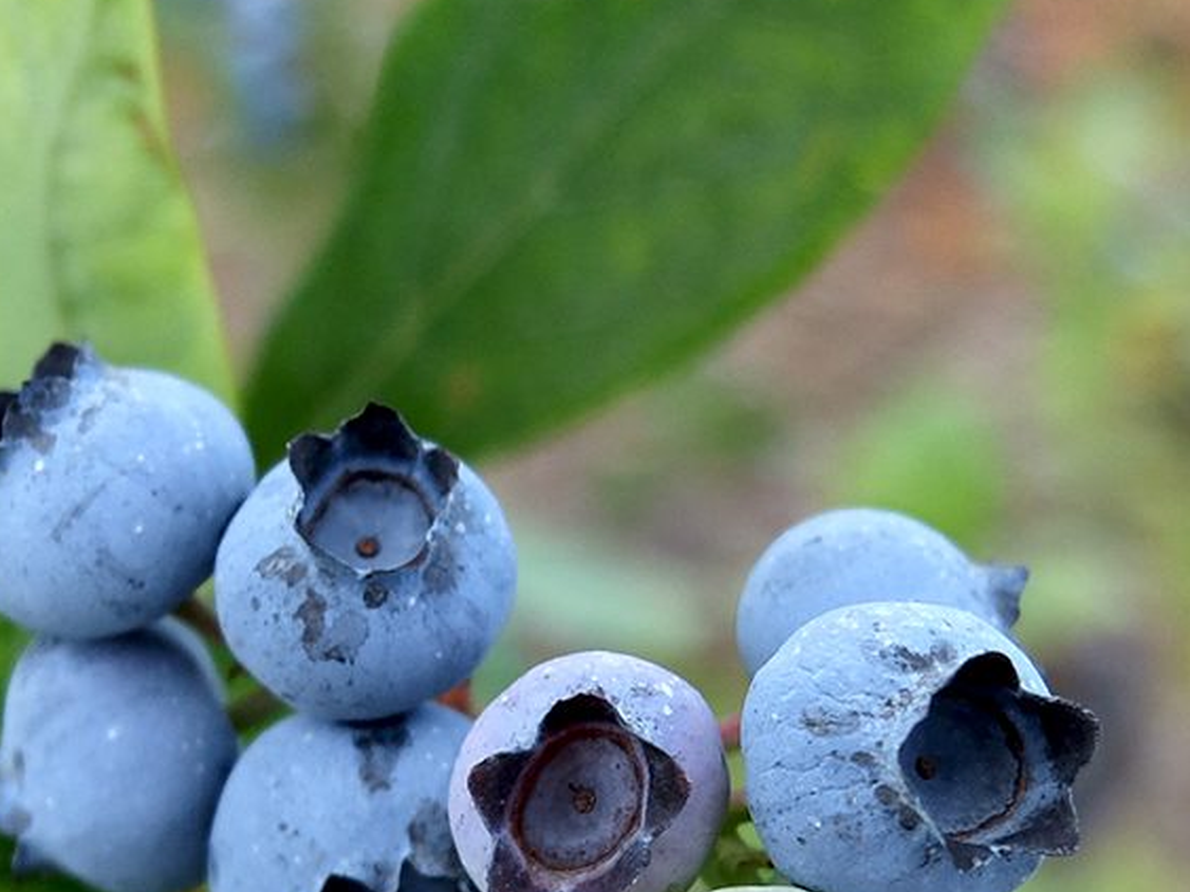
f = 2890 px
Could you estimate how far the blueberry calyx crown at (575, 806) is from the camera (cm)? Around 12.8 centimeters.
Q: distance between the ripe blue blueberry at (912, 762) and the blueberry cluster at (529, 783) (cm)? Around 1.7 centimeters.
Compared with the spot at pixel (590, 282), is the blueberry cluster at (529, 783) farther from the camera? No.
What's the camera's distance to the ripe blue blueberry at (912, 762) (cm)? Around 12.6 centimeters.
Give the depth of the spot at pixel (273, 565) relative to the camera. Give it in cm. Around 13.2 centimeters.
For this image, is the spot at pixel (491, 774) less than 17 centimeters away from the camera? Yes.
